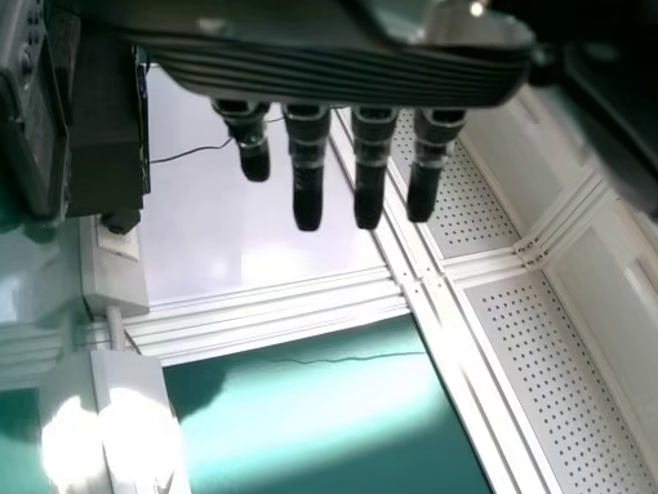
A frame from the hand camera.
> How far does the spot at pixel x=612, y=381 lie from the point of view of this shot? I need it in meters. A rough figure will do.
Approximately 0.92 meters.
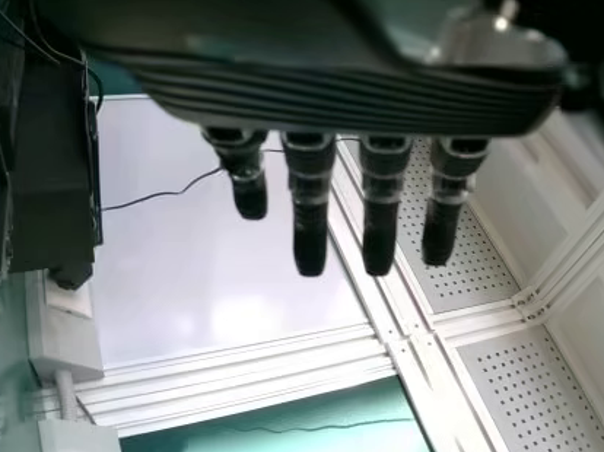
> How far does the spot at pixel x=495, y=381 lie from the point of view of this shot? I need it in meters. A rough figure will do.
Approximately 0.93 meters.
